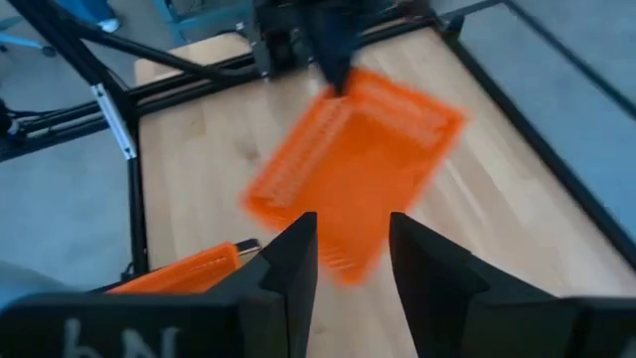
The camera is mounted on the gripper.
Q: lateral offset of the orange basket at (x=191, y=276) from the end effector's fingertips. Answer in a sentence.
=> Seen from the wrist camera, the orange basket at (x=191, y=276) is offset from the fingertips by 5.6 inches left.
how much further does the gripper need to advance to be level with the orange basket at (x=191, y=276)
Answer in a sentence.
=> The gripper's remaining advance to be level with the orange basket at (x=191, y=276) is 7.2 inches.
